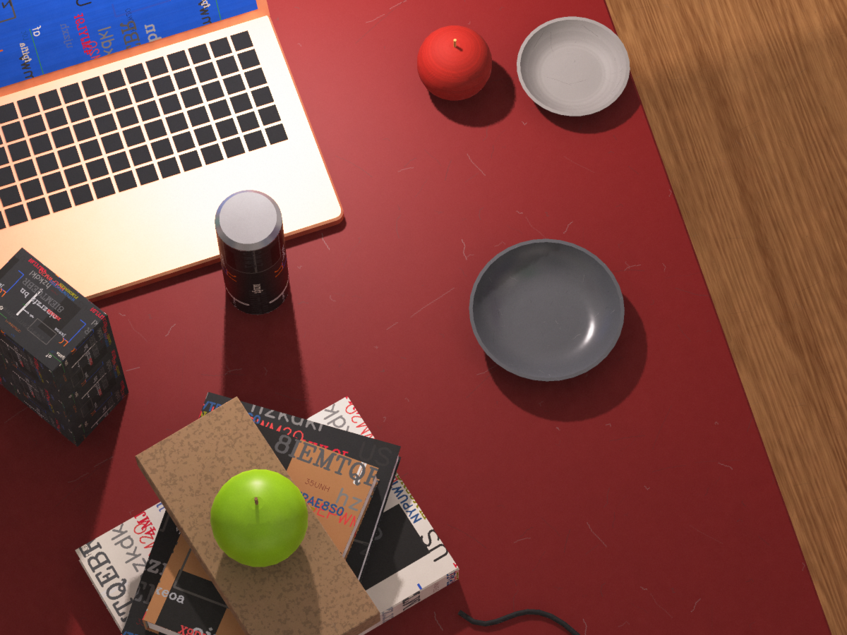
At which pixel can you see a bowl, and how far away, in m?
[546, 310], 2.189 m

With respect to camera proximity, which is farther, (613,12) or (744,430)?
(613,12)

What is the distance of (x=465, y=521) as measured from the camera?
2.121 m

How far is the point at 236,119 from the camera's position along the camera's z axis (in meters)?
2.250

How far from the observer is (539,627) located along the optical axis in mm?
2086

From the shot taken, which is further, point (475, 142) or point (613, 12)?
point (613, 12)

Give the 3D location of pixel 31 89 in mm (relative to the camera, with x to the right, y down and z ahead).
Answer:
(-334, -194, 2261)

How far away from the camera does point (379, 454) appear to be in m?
2.088

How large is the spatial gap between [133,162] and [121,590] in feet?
1.248

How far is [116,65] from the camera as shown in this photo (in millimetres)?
2271

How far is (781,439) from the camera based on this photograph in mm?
3003

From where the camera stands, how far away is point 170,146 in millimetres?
2239

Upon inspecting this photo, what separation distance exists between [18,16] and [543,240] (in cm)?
47.5

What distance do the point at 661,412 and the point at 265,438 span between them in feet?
1.082

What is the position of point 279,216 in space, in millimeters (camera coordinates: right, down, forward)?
(-113, -79, 2081)

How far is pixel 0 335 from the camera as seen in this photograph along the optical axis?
2.025 metres

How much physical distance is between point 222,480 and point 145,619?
120 mm

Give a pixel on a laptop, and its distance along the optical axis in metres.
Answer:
(146, 135), 2.244 metres

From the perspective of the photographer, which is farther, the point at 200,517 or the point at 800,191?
the point at 800,191
